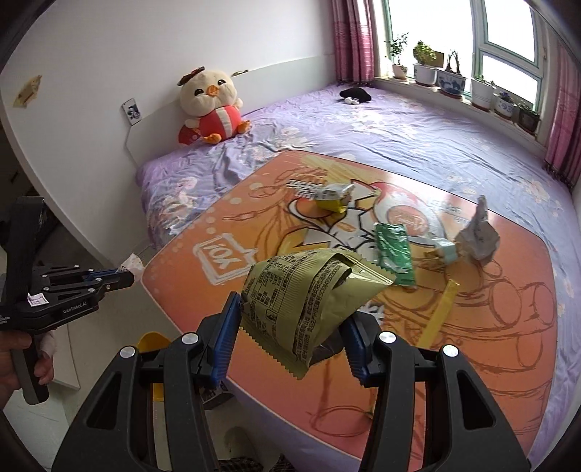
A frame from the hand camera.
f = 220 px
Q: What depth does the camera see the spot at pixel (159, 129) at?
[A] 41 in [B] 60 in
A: [A]
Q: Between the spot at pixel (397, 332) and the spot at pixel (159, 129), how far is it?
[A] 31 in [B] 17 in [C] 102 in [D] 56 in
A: [D]
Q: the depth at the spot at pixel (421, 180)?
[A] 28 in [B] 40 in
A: [A]
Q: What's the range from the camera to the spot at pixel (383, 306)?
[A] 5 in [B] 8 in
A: [B]
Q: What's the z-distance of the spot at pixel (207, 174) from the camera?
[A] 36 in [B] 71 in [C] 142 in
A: [A]
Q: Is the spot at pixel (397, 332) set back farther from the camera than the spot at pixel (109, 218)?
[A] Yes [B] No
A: [B]
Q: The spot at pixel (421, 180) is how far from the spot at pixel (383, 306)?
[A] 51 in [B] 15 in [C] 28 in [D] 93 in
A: [C]
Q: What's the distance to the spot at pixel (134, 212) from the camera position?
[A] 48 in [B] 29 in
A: [A]
